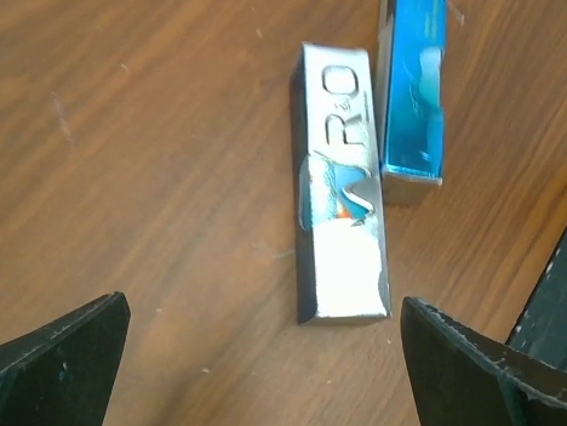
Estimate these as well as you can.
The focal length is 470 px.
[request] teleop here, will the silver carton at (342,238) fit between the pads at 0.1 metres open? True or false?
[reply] true
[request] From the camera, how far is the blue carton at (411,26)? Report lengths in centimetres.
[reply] about 33.6 centimetres
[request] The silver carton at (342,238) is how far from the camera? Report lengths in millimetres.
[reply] about 287 millimetres
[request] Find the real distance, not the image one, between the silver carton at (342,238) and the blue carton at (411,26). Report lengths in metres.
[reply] about 0.168 metres
